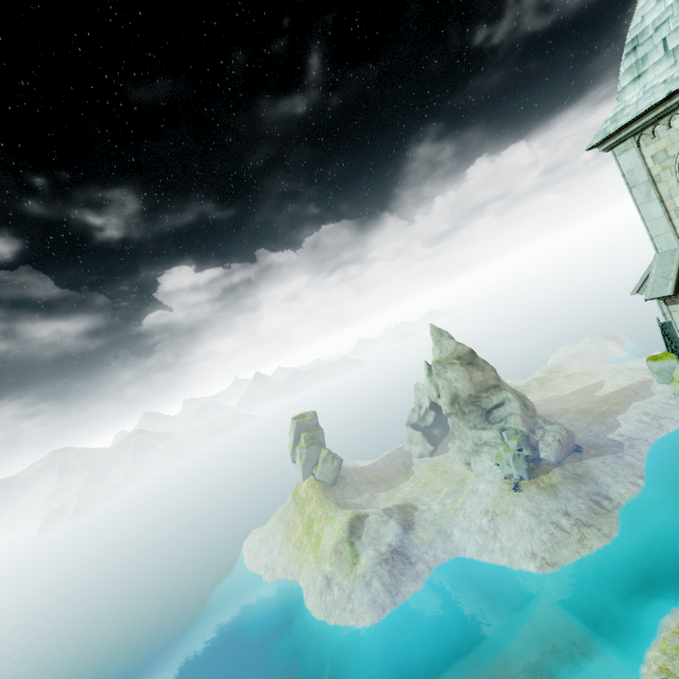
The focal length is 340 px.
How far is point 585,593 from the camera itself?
42.0 meters

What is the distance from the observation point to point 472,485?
62.0 meters

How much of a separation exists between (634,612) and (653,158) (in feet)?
164

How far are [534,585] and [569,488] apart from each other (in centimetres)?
1529

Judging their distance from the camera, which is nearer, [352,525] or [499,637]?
[499,637]

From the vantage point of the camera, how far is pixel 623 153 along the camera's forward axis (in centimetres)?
1275

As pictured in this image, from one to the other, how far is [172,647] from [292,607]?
31.9m

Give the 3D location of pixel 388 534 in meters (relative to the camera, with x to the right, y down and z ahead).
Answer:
(8.72, 34.41, 60.00)

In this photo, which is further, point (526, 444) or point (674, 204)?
point (526, 444)

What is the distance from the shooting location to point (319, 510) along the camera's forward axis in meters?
71.4

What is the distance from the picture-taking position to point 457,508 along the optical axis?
196ft

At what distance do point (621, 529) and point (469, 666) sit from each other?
88.7 ft

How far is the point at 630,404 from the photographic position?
2687 inches

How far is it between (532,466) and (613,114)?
57078 millimetres

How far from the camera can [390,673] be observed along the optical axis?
145 feet

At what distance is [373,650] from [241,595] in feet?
124

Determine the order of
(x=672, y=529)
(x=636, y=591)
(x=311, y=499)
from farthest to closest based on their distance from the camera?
(x=311, y=499)
(x=672, y=529)
(x=636, y=591)

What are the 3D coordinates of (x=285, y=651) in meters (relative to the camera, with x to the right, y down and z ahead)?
(-8.77, 51.16, 55.59)

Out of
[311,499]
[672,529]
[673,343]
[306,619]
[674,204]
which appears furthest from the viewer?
[311,499]

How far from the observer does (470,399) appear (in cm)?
6588

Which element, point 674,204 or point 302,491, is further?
point 302,491

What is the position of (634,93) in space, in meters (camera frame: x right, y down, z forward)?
(10.49, -8.72, 12.05)

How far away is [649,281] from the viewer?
12.9 metres
